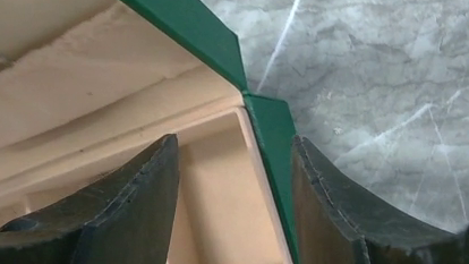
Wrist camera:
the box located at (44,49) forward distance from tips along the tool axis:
3.3 cm.
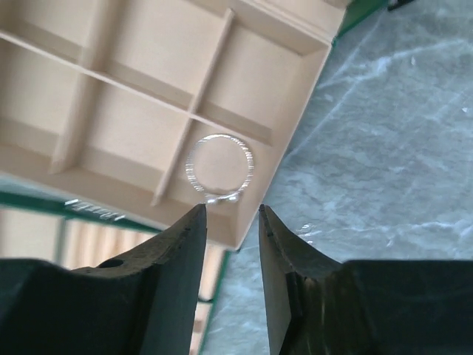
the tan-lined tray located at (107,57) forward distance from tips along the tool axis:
13.6 cm.
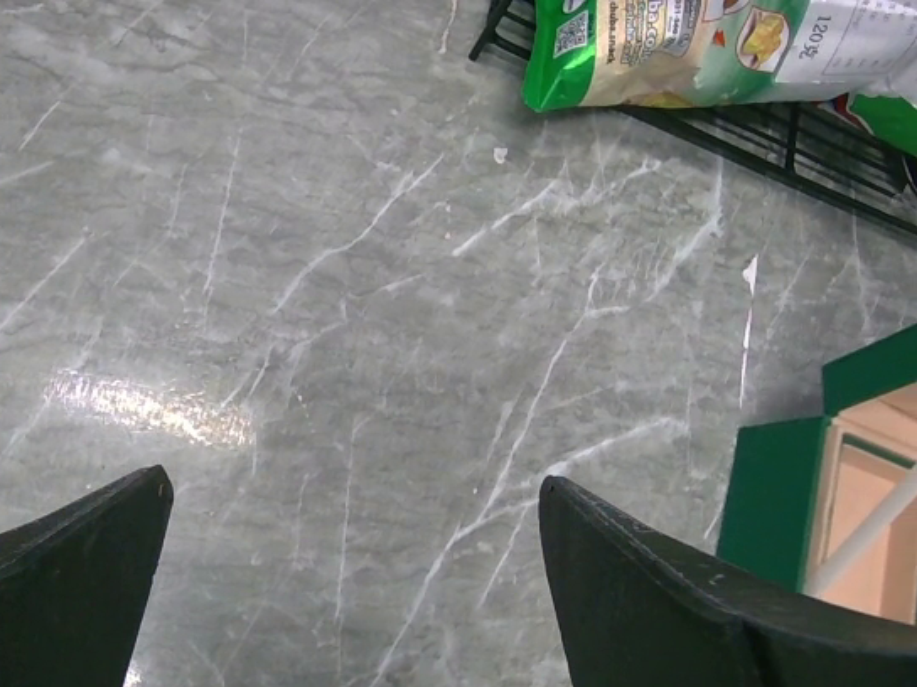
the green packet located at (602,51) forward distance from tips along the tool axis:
25.2 cm.
